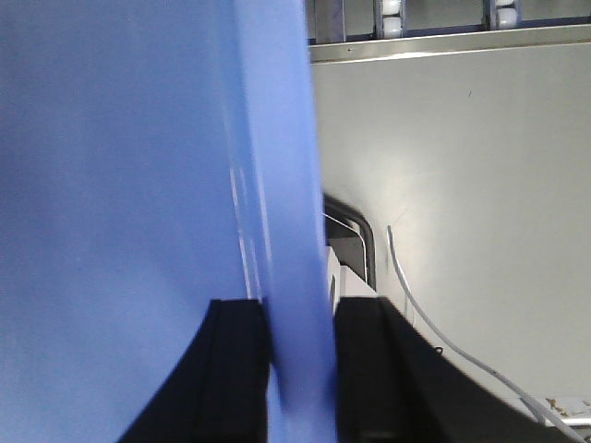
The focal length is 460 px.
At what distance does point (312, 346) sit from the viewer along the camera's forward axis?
0.350 feet

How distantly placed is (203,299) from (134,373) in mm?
45

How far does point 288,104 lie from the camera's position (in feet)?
0.338

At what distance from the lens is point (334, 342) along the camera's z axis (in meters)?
0.104

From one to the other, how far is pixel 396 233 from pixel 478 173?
22.1cm

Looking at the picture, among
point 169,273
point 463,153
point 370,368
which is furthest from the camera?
point 463,153

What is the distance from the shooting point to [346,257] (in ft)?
3.466

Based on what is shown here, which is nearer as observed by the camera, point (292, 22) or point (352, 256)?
point (292, 22)

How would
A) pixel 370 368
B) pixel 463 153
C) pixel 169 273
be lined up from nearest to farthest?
pixel 370 368, pixel 169 273, pixel 463 153

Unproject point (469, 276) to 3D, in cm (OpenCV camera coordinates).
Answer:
(41.2, 16.6, 108.4)

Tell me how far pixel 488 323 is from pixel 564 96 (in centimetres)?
55.0

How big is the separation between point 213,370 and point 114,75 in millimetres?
118

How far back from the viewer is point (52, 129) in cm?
16.7

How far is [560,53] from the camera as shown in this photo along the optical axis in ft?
3.642

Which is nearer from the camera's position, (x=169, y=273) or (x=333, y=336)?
(x=333, y=336)

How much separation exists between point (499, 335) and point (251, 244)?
1.126m

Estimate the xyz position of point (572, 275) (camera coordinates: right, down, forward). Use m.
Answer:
(0.674, 0.168, 1.118)

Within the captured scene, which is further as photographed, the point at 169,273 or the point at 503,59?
the point at 503,59

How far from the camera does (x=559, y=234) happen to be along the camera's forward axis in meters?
1.099

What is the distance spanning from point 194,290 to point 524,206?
3.391 ft

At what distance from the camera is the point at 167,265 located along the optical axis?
0.575ft

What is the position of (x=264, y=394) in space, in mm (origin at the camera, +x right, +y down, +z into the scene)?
(-6, 35, 86)

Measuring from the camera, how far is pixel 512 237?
1.055 metres
